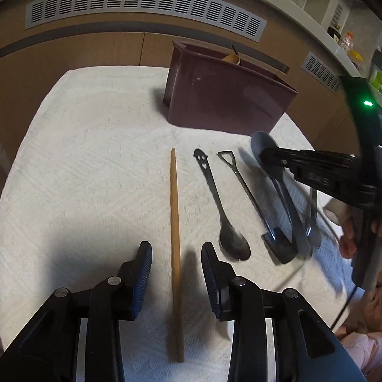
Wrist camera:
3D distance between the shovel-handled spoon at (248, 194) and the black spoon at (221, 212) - 2 inches
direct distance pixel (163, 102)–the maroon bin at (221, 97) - 4 inches
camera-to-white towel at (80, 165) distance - 6 inches
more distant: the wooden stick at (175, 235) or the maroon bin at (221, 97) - the maroon bin
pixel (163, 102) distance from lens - 10 inches
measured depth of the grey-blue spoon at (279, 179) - 9 inches
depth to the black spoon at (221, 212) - 7 inches
